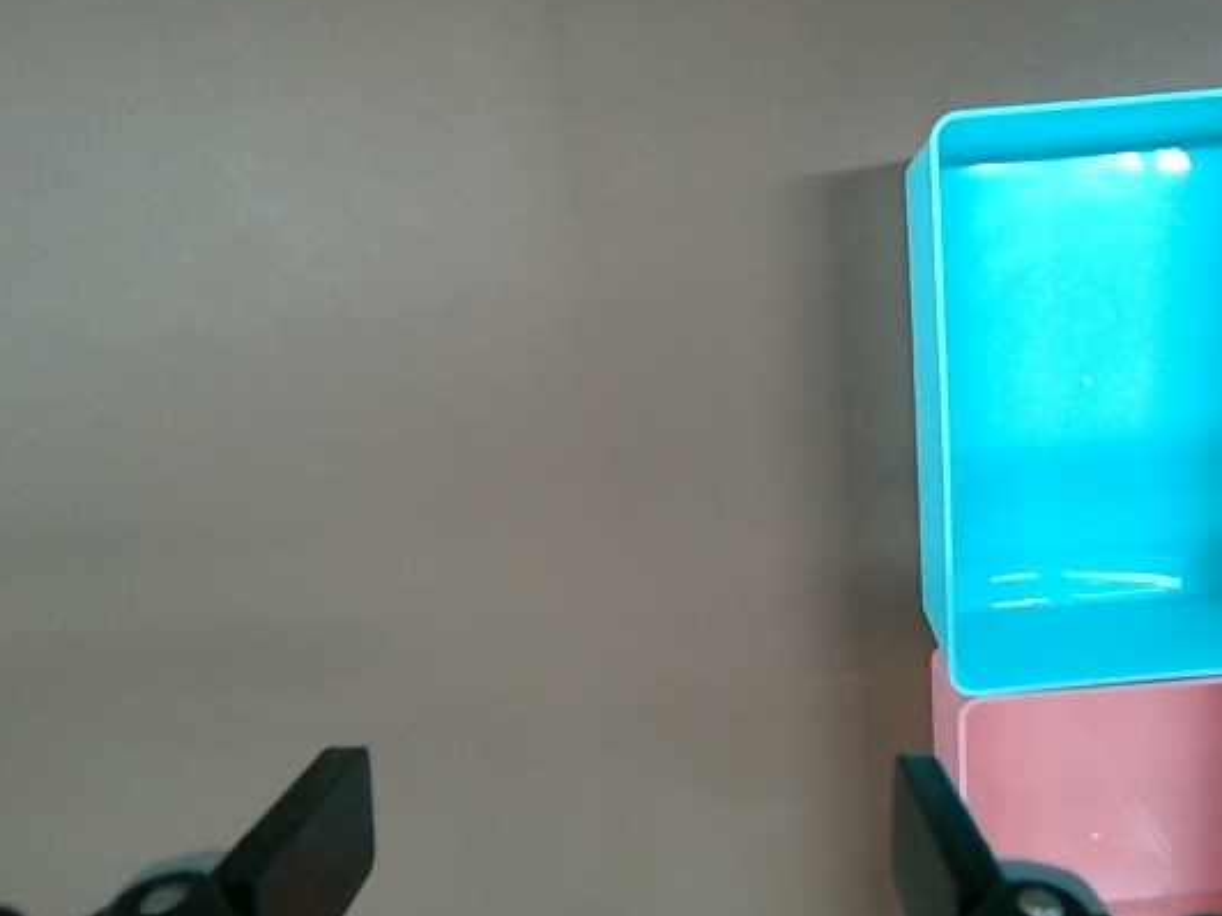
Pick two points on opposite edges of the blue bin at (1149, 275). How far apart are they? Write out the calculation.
Physical size: about 31.8 cm
Opposite edges: (1152, 97), (1174, 674)
Size in pixels = sqrt((1174 - 1152)^2 + (674 - 97)^2) = 577 px
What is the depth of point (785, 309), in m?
0.566
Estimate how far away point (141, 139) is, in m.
0.548
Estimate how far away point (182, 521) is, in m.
0.590
